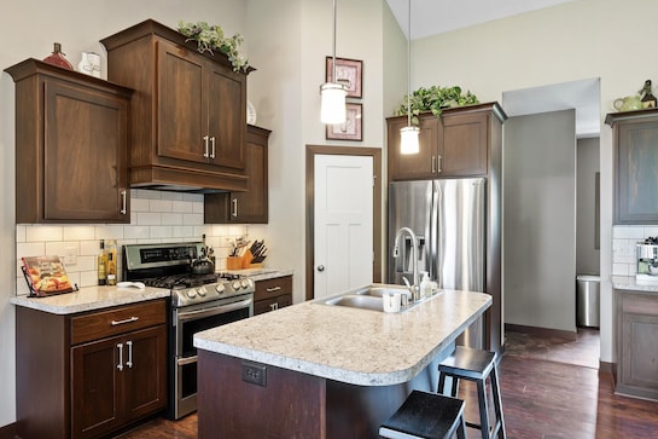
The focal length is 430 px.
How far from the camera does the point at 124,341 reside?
2673mm

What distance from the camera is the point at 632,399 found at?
336 cm

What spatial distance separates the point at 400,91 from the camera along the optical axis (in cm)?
491

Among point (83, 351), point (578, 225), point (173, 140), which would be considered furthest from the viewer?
point (578, 225)

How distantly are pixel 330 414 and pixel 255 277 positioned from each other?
2.30 metres

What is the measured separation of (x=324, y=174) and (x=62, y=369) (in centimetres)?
262

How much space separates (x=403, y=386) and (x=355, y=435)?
0.53 metres

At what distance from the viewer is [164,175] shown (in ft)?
10.1

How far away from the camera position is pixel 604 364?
13.1ft

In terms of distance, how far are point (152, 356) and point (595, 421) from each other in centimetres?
313

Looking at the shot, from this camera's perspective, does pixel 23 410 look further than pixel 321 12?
No

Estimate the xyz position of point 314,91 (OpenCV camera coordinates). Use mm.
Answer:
(-140, -1238, 4165)

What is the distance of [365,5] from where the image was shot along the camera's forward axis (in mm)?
4335

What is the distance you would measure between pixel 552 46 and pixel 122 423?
4.98 metres

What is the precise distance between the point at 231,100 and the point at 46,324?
6.99 feet

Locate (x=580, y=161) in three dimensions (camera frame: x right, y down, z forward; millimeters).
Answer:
(3898, -895, 6611)

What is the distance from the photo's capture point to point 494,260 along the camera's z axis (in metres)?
4.19

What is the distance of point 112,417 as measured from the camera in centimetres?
263

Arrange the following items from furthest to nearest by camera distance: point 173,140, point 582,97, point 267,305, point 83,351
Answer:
point 582,97, point 267,305, point 173,140, point 83,351

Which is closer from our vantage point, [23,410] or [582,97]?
[23,410]

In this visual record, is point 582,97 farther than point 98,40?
Yes

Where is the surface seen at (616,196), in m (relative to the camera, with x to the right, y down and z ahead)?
(2.53, -0.20, 3.73)

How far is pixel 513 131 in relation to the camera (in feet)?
18.1
